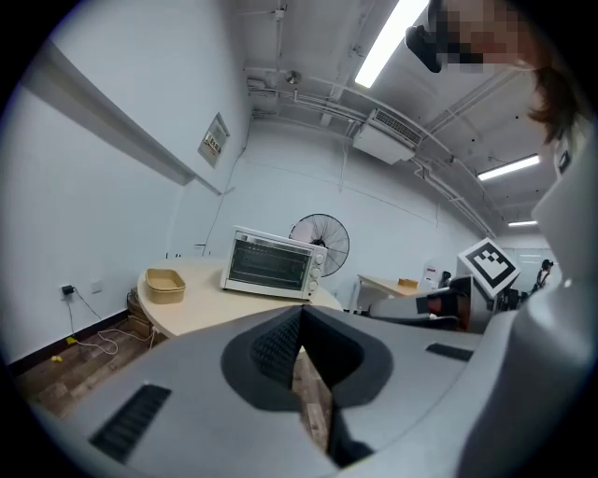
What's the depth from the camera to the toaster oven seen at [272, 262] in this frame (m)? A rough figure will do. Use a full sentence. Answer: Looking through the camera, the toaster oven seen at [272, 262] is about 0.6 metres away.
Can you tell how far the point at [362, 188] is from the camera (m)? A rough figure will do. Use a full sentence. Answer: The point at [362, 188] is at a depth of 2.2 metres.
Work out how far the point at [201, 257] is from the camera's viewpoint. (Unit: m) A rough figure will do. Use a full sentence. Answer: By my estimate, the point at [201, 257] is 0.9 metres from the camera.
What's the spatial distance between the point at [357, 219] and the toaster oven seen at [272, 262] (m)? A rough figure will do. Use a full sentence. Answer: Measured in 3D, the distance from the point at [357, 219] to the toaster oven seen at [272, 262] is 2.0 metres.
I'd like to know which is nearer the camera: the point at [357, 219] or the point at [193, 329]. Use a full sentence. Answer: Checking the point at [357, 219] against the point at [193, 329], the one with less depth is the point at [193, 329].
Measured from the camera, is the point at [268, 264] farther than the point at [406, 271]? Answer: nope
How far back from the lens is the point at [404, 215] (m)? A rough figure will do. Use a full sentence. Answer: Measured from the camera, the point at [404, 215] is 2.3 metres away.
